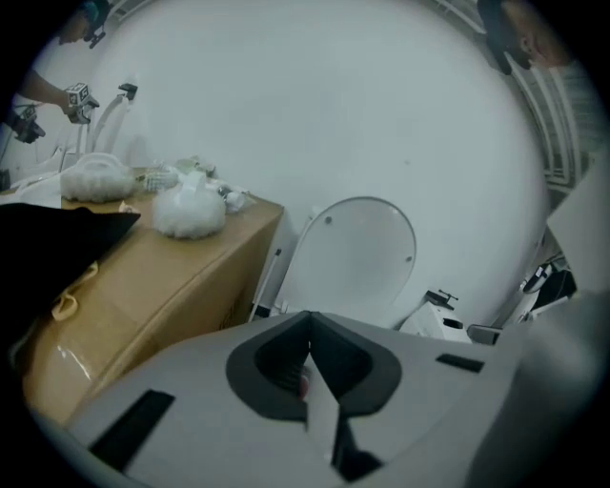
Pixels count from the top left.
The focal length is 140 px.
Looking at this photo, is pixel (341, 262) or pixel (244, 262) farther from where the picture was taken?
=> Between pixel (341, 262) and pixel (244, 262), the object deeper in the scene is pixel (341, 262).
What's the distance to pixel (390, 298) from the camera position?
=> The range from the camera to pixel (390, 298) is 41.5 centimeters.
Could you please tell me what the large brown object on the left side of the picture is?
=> A cardboard box
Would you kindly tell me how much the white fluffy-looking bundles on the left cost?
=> Sorry, the photo can't show that.
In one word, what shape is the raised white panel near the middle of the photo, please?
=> Oval
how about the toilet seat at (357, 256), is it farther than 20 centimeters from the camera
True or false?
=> True.
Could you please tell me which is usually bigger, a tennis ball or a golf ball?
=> A tennis ball is usually bigger than a golf ball.
